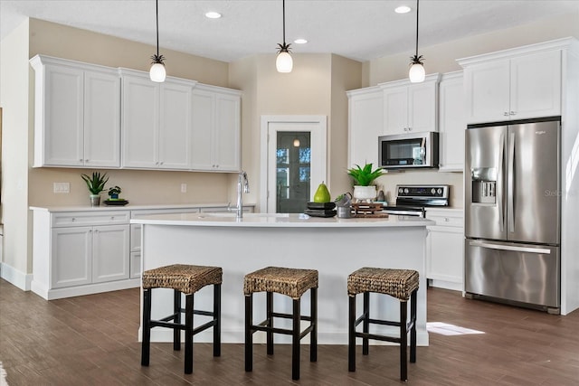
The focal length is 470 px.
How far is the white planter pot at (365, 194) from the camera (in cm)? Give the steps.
Edge pixels: (353, 193), (377, 193)
True size ≈ 30.0 cm
Apparent size = 377 − 353 = 24 px
Depth = focal length × true size ÷ apparent size = 470 × 30.0 ÷ 24 = 587.5 cm
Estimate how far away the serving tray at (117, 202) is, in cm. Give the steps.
Edge pixels: (103, 202), (129, 202)
True size ≈ 29.2 cm
Apparent size = 129 − 103 = 26 px
Depth = focal length × true size ÷ apparent size = 470 × 29.2 ÷ 26 = 527.8 cm
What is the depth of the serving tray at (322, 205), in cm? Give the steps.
Edge pixels: (306, 206), (335, 205)
True size ≈ 21.9 cm
Apparent size = √((335 − 306)² + (206 − 205)²) = 29 px
Depth = focal length × true size ÷ apparent size = 470 × 21.9 ÷ 29 = 354.9 cm
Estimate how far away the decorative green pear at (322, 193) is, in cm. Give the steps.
Edge pixels: (322, 181), (322, 203)
True size ≈ 15.9 cm
Apparent size = 203 − 181 = 22 px
Depth = focal length × true size ÷ apparent size = 470 × 15.9 ÷ 22 = 339.7 cm
